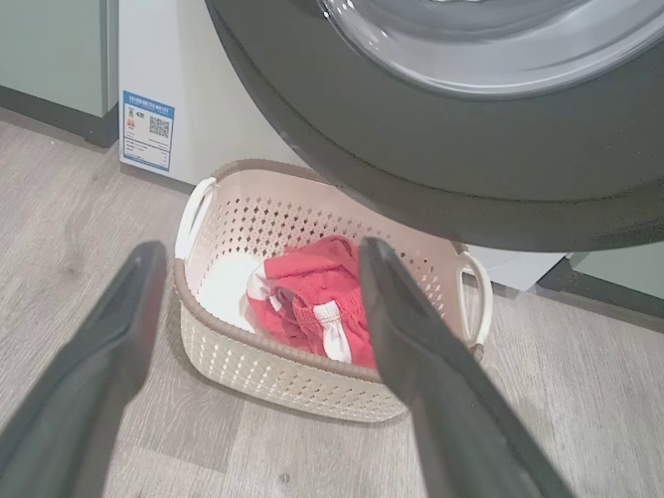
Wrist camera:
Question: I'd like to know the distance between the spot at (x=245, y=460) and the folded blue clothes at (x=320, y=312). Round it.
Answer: I can't find the folded blue clothes in this picture.

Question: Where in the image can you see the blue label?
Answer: (x=147, y=129)

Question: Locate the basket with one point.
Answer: (x=277, y=383)

